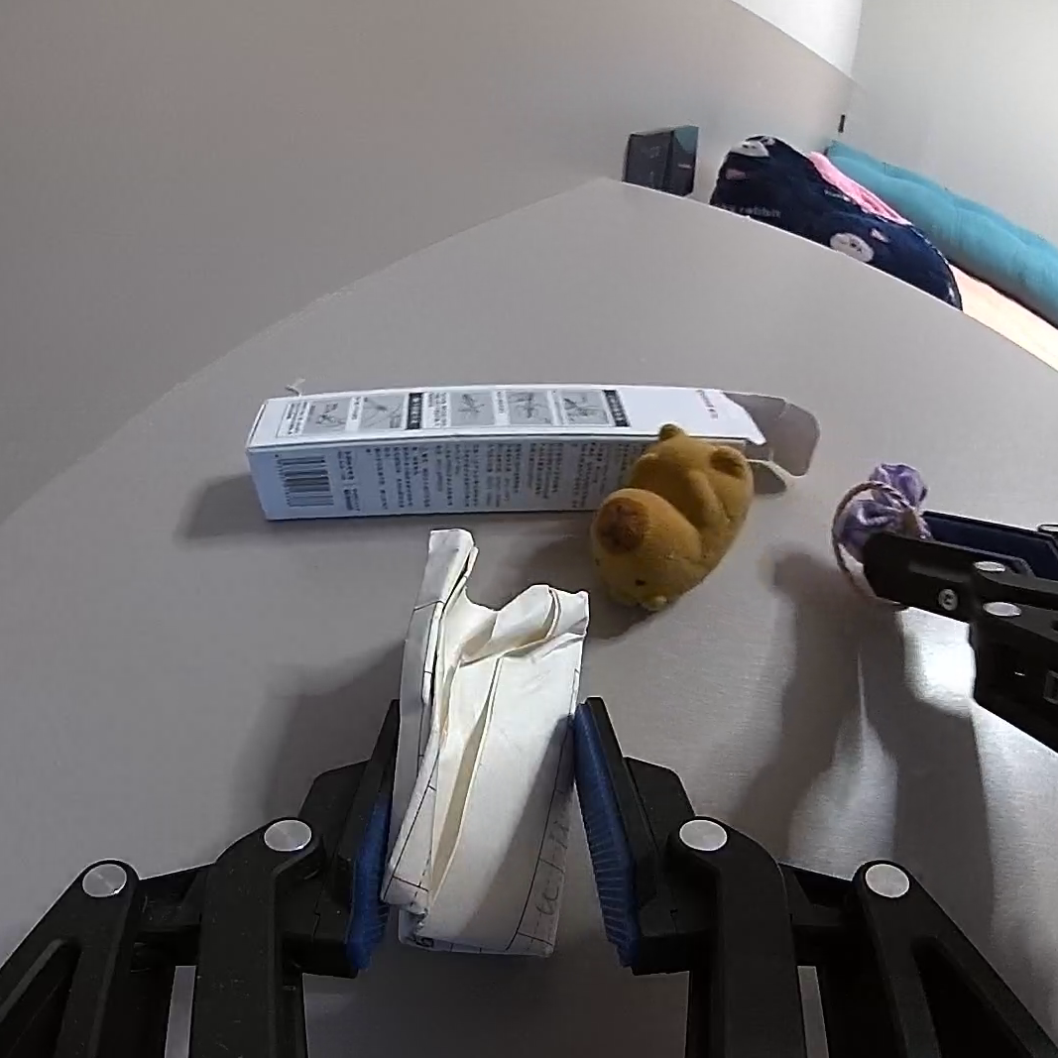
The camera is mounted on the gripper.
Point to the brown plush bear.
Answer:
x=674, y=518
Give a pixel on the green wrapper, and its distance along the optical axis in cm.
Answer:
green wrapper not visible
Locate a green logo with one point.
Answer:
not in view
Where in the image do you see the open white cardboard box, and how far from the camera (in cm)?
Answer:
x=476, y=448, 16 cm
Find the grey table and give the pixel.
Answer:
x=99, y=597
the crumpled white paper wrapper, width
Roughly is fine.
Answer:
approximately 3 cm
